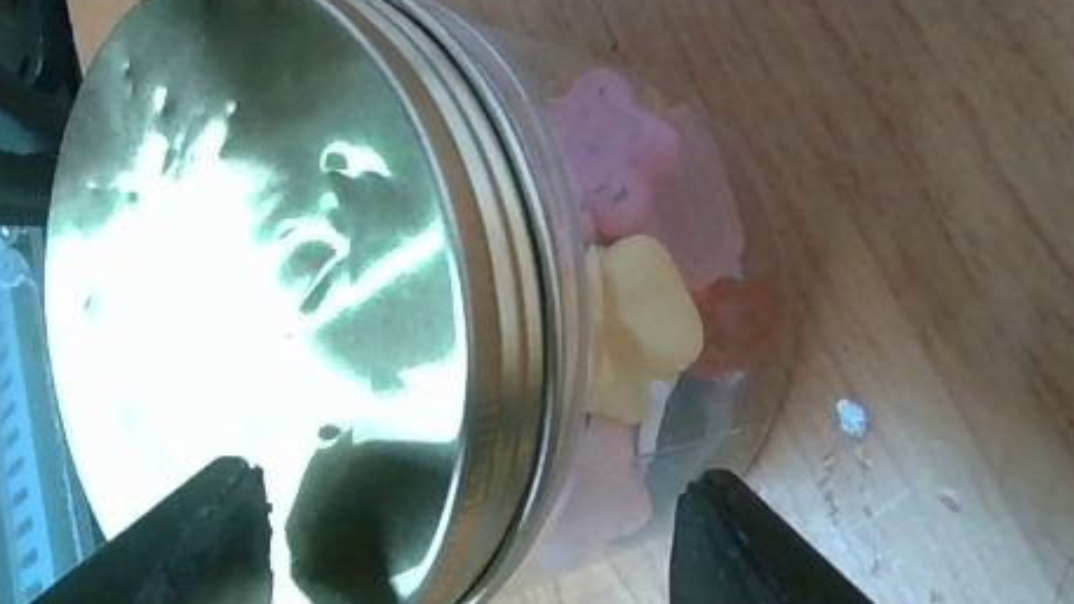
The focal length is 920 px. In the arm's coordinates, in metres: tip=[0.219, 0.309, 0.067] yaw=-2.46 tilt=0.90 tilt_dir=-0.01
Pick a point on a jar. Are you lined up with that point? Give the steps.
Jar: at (407, 257)
Where the gripper would land if lowered straight down: (479, 517)
Error right in the picture: about 0.004 m
Error up in the picture: about 0.027 m
Picture right, in the arm's axes = (cos(yaw), sin(yaw)) = (cos(-2.46), sin(-2.46)) = (-0.777, -0.630)
Picture up, in the arm's axes = (-sin(yaw), cos(yaw)) = (0.630, -0.777)
Move = error right * picture right + error up * picture up = 0.004 * (-0.777, -0.630) + 0.027 * (0.630, -0.777) = (0.014, -0.023) m
New position = tip + move = (0.219, 0.309) + (0.014, -0.023) = (0.233, 0.286) m
Distance to move = sqrt(0.014^2 + (-0.023)^2) = 0.027 m
Lined up (within 0.02 m)? 0.027 >= 0.02, so no
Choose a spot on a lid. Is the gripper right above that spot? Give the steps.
Lid: at (292, 280)
Where the gripper would land if lowered straight down: (479, 517)
Error right in the picture: about -0.013 m
Error up in the picture: about 0.025 m
Picture right, in the arm's axes = (cos(yaw), sin(yaw)) = (cos(-2.46), sin(-2.46)) = (-0.777, -0.630)
Picture up, in the arm's axes = (-sin(yaw), cos(yaw)) = (0.630, -0.777)
Move = error right * picture right + error up * picture up = -0.013 * (-0.777, -0.630) + 0.025 * (0.630, -0.777) = (0.026, -0.011) m
New position = tip + move = (0.219, 0.309) + (0.026, -0.011) = (0.245, 0.298) m
Distance to move = sqrt(0.026^2 + (-0.011)^2) = 0.028 m
Lined up (within 0.02 m)? 0.028 >= 0.02, so no
